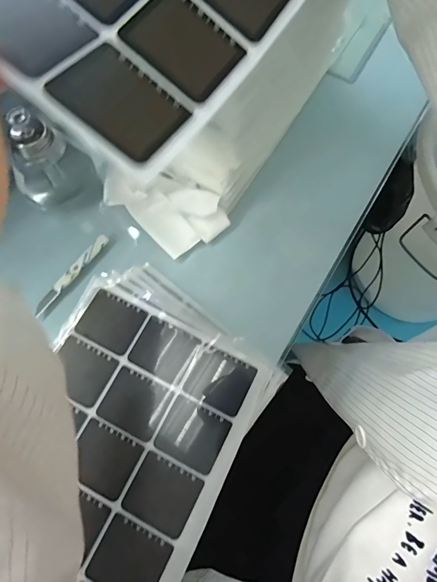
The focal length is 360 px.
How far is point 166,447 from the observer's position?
0.310 metres

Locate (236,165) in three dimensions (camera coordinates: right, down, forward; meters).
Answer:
(0.016, -0.116, 0.328)

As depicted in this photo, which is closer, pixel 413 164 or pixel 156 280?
pixel 156 280

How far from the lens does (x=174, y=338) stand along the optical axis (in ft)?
1.113

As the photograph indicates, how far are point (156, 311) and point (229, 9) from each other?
9.52 inches

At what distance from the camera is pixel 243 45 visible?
0.659ft

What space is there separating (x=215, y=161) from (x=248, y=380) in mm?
206

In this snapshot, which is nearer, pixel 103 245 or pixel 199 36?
pixel 199 36

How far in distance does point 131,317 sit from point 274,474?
27.1 cm

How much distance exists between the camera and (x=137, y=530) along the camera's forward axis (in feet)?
0.947

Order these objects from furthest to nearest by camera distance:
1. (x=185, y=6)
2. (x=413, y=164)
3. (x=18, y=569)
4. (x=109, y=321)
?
(x=413, y=164) > (x=109, y=321) > (x=185, y=6) > (x=18, y=569)

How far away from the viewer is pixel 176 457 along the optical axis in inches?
12.12

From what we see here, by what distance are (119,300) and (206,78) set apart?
0.721 ft

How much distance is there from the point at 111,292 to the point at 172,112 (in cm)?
20.9

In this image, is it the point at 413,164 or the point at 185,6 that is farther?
the point at 413,164

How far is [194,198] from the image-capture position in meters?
0.380

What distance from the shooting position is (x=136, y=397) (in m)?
0.422

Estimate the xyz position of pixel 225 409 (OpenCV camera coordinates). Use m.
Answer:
(0.007, 0.107, 0.321)

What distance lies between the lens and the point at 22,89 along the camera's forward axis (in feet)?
0.509

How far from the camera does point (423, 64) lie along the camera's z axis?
0.289m

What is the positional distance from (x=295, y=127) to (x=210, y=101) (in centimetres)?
34.8

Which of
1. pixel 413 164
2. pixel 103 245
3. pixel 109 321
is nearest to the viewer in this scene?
pixel 109 321

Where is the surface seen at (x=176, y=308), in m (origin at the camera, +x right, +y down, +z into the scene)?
(-0.042, 0.018, 0.358)
